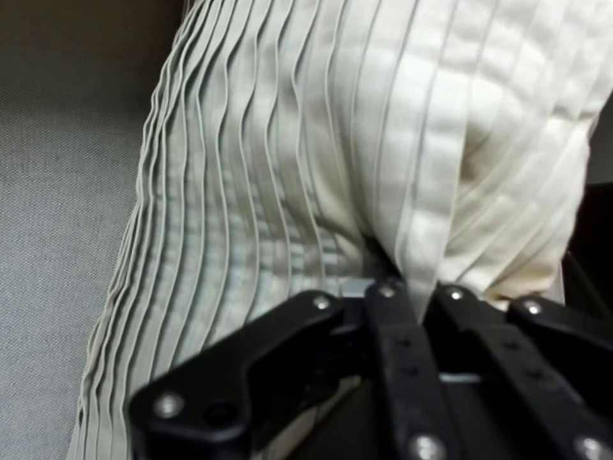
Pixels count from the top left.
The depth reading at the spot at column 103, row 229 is 0.31 meters.
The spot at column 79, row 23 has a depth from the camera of 0.32 meters.
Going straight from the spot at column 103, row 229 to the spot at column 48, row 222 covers 0.03 meters.
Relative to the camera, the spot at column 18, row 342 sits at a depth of 0.27 meters.
